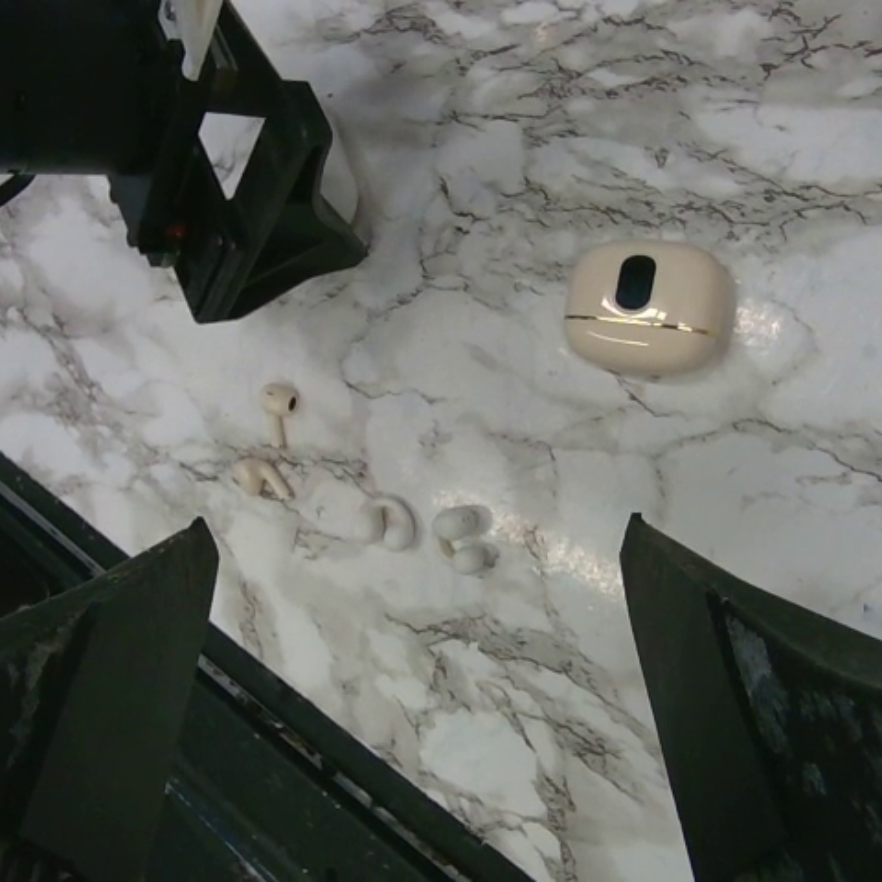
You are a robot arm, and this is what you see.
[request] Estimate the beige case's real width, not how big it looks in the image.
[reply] about 5.4 centimetres
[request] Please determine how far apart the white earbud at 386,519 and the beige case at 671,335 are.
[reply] about 14.8 centimetres
